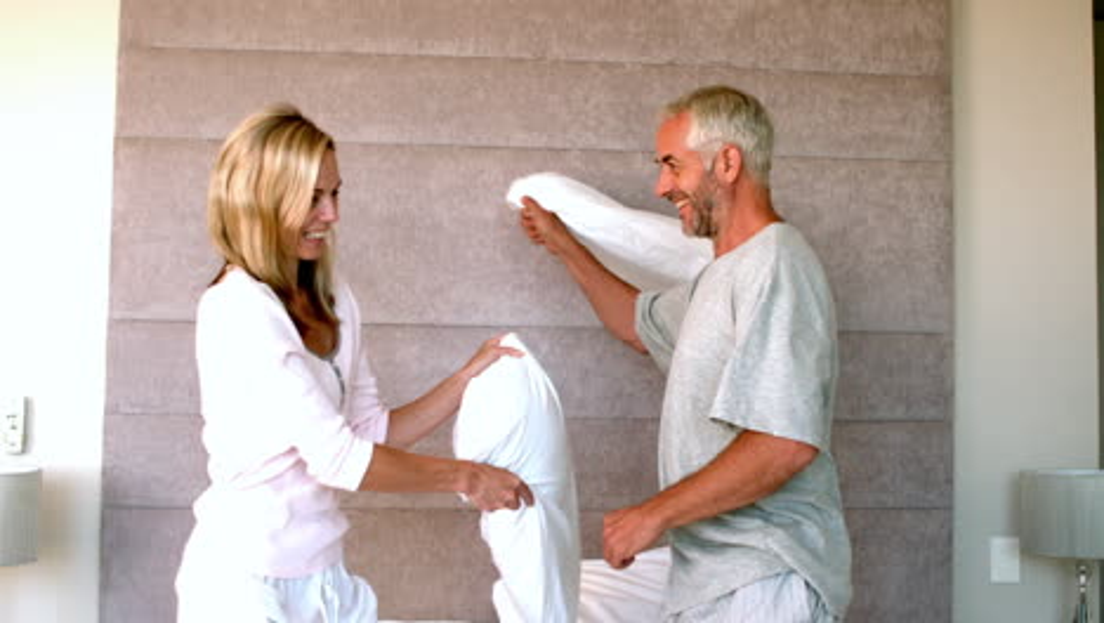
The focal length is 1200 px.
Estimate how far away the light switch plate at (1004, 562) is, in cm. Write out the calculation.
Edges: (1004, 535), (1004, 583)
Physical span: about 13.6 cm
Span in the image = 583 - 535 = 48 px
Depth = focal length * physical span / span in the image = 1200 * 13.6 / 48 = 340.0 cm
